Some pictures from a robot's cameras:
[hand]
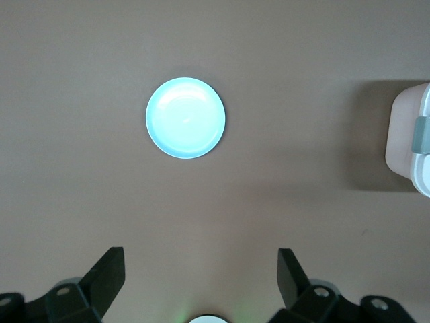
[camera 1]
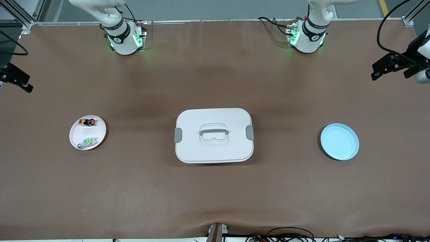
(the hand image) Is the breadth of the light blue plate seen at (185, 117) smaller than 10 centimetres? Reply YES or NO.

NO

